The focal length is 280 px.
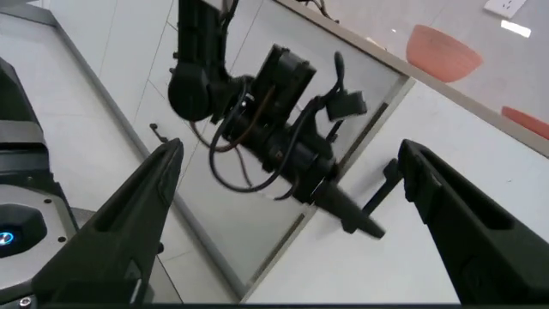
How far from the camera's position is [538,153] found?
1.264 ft

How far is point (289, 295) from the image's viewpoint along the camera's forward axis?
692 millimetres

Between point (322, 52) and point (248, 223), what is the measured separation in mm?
474

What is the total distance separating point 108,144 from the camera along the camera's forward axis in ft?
3.564

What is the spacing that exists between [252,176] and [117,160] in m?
0.603

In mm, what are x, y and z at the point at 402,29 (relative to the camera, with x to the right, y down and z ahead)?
(478, -467, 1024)

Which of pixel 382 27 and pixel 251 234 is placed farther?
pixel 382 27

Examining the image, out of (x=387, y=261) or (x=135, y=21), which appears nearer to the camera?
(x=387, y=261)

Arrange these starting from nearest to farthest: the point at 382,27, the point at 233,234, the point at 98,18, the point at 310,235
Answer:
the point at 310,235 → the point at 233,234 → the point at 382,27 → the point at 98,18

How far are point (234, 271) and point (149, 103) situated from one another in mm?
710

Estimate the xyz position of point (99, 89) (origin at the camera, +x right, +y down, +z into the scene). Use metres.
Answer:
(-0.822, -0.320, 1.335)

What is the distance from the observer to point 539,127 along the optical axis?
0.441 meters

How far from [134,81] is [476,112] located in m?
1.186

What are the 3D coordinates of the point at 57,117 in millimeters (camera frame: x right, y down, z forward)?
(-842, -155, 1094)

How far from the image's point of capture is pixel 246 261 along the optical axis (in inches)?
30.98

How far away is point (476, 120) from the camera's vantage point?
0.427 m

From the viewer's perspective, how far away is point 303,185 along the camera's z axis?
30.9 cm

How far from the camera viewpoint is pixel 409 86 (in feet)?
1.591

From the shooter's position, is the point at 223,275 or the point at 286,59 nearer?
the point at 286,59

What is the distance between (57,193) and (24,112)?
0.493ft

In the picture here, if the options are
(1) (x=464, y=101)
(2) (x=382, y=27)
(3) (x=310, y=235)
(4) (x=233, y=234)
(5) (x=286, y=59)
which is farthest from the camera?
(2) (x=382, y=27)

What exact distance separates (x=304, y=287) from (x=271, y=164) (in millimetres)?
459

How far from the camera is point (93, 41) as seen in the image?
142.9cm
